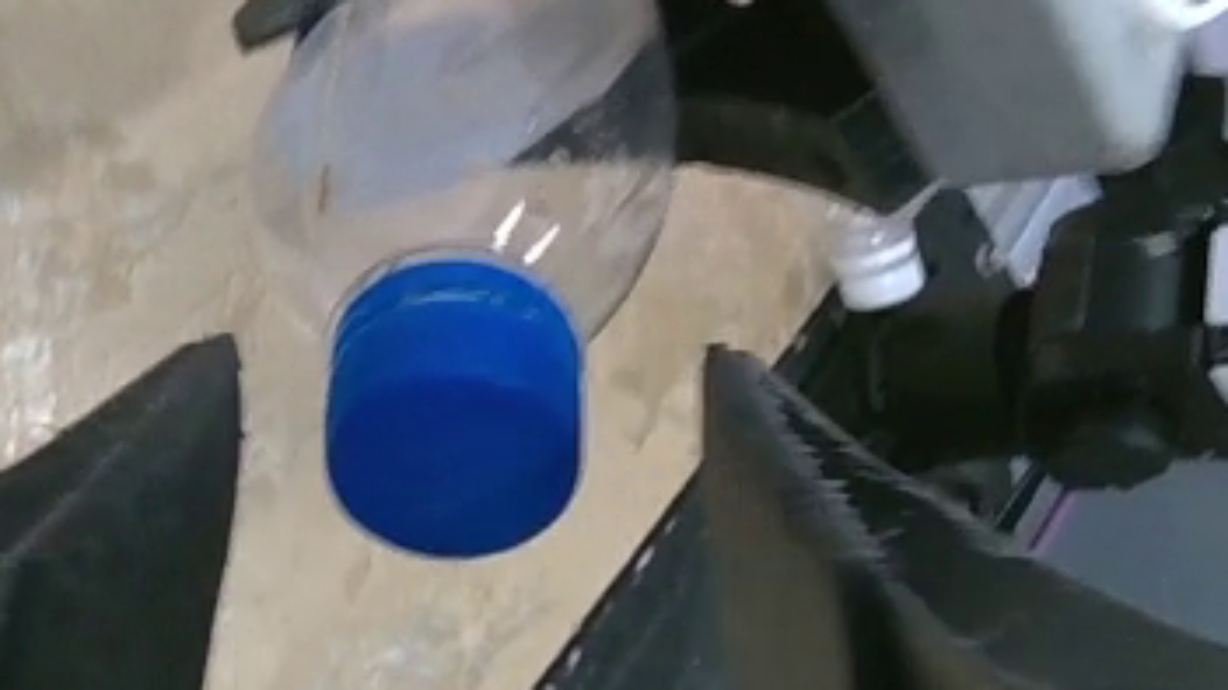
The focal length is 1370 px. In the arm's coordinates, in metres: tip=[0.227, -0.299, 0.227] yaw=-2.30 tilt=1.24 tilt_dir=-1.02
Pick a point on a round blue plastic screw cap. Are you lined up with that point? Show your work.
Round blue plastic screw cap: at (453, 422)
Going straight down, the gripper lands at: (464, 369)
Error right in the image ≈ -0.002 m
Error up in the image ≈ -0.006 m
Image right, in the arm's axes = (cos(yaw), sin(yaw)) = (cos(-2.30), sin(-2.30)) = (-0.666, -0.746)
Image up, in the arm's axes = (-sin(yaw), cos(yaw)) = (0.746, -0.666)
Move = error right × image right + error up × image up = -0.002 × (-0.666, -0.746) + (-0.006) × (0.746, -0.666) = (-0.003, 0.005) m
Goal = tip + move = (0.227, -0.299) + (-0.003, 0.005) = (0.224, -0.294) m
Length of the move = √((-0.003)² + 0.005²) = 0.006 m
Lined up (within 0.02 m)? 0.006 < 0.02, so yes
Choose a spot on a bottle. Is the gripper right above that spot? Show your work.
Bottle: at (467, 131)
Going straight down, the gripper lands at: (464, 369)
Error right in the image ≈ 0.015 m
Error up in the image ≈ 0.035 m
Image right, in the arm's axes = (cos(yaw), sin(yaw)) = (cos(-2.30), sin(-2.30)) = (-0.666, -0.746)
Image up, in the arm's axes = (-sin(yaw), cos(yaw)) = (0.746, -0.666)
Move = error right × image right + error up × image up = 0.015 × (-0.666, -0.746) + 0.035 × (0.746, -0.666) = (0.016, -0.035) m
Goal = tip + move = (0.227, -0.299) + (0.016, -0.035) = (0.243, -0.334) m
Length of the move = √(0.016² + (-0.035)²) = 0.038 m
Lined up (within 0.02 m)? 0.038 ≥ 0.02, so no
